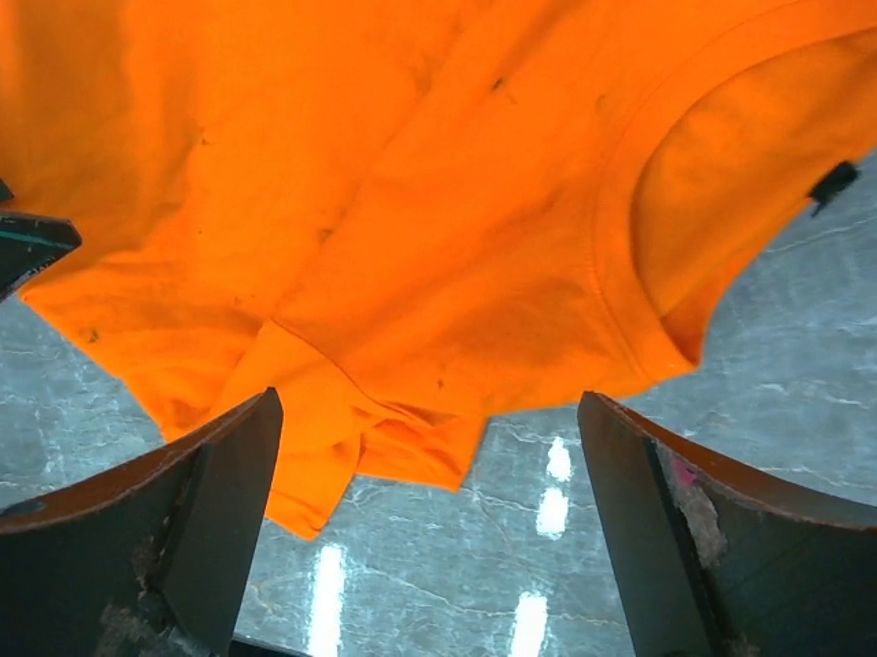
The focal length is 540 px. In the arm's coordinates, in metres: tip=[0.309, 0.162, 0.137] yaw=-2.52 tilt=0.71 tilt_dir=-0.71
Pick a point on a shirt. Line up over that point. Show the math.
Shirt: pixel (410, 233)
Where the gripper would land: (475, 336)
Gap right in the picture: about -0.034 m
Gap up in the picture: about 0.047 m
Picture right, in the arm's axes = (cos(yaw), sin(yaw)) = (cos(-2.52), sin(-2.52)) = (-0.813, -0.582)
Picture up, in the arm's axes = (-sin(yaw), cos(yaw)) = (0.582, -0.813)
Move = gap right * picture right + gap up * picture up = -0.034 * (-0.813, -0.582) + 0.047 * (0.582, -0.813) = (0.055, -0.018) m
Target = tip + move = (0.309, 0.162) + (0.055, -0.018) = (0.364, 0.144) m
Length of the move = sqrt(0.055^2 + (-0.018)^2) = 0.058 m
Lined up already (within 0.02 m)? 0.058 >= 0.02, so no
